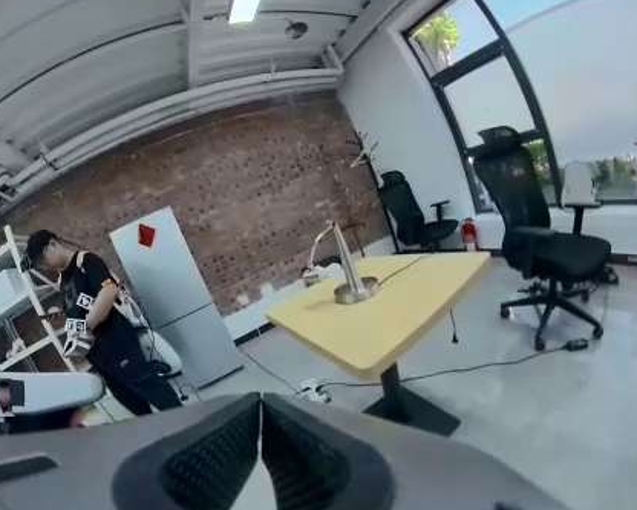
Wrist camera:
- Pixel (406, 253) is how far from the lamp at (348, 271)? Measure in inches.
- 107.6 in
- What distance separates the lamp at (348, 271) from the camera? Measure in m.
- 0.732 m
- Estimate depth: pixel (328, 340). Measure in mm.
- 552 mm
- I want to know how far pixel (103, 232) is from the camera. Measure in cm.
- 165.4 cm
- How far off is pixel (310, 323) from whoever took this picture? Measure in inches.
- 26.4 in
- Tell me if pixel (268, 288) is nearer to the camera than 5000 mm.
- Yes
